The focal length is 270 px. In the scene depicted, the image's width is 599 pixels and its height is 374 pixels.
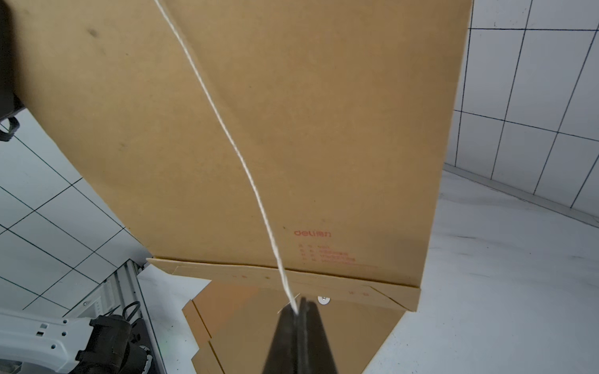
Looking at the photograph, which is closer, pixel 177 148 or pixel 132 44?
pixel 132 44

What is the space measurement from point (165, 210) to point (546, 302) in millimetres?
556

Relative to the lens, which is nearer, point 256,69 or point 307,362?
point 307,362

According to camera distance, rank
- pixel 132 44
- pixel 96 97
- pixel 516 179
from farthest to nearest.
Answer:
pixel 516 179 → pixel 96 97 → pixel 132 44

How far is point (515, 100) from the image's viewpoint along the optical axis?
45.2cm

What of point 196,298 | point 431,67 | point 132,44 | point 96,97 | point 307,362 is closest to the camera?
point 307,362

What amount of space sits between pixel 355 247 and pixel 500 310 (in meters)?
0.422

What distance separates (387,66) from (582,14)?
0.442m

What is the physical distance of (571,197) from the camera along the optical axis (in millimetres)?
485

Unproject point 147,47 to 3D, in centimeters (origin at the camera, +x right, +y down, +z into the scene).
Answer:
(-6.8, -5.9, 11.5)

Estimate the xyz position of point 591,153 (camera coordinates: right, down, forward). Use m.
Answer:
(0.459, -0.050, 0.418)

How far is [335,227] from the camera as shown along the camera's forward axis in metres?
0.159

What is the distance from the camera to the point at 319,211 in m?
0.153

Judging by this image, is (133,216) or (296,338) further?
(133,216)

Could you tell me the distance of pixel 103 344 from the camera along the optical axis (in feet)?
1.490

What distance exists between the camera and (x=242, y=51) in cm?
10.5

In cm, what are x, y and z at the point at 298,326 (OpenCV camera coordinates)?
(0.0, 3.9, 8.4)

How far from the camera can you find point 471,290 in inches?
18.43

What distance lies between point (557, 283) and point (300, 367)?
0.561m

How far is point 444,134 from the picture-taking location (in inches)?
4.13

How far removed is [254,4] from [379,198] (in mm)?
98

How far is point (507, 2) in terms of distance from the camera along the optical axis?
1.246 ft

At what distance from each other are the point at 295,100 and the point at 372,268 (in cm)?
11.8
